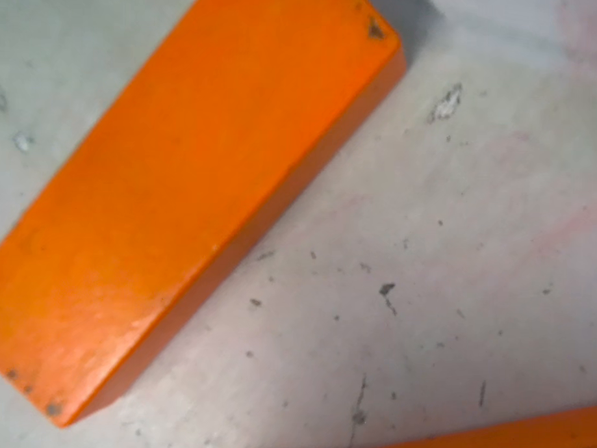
the spot at pixel (x=334, y=385) camera range: 9.3 centimeters
the spot at pixel (x=334, y=385) / the spot at pixel (x=292, y=217) distance: 3.4 centimeters
camera depth of the spot at pixel (x=292, y=217): 9.6 centimeters
the spot at pixel (x=475, y=60) depth estimate: 8.5 centimeters
